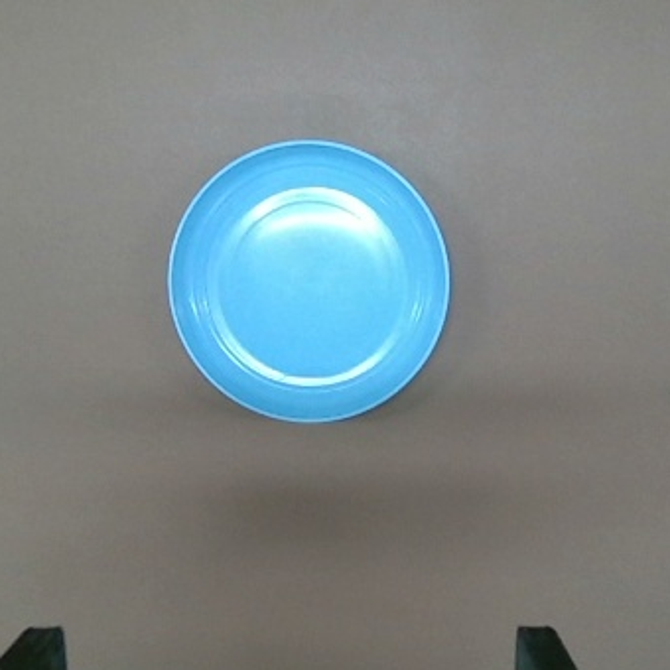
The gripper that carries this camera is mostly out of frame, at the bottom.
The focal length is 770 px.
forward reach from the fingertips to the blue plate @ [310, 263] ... 394 mm
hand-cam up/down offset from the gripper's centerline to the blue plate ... 94 mm up
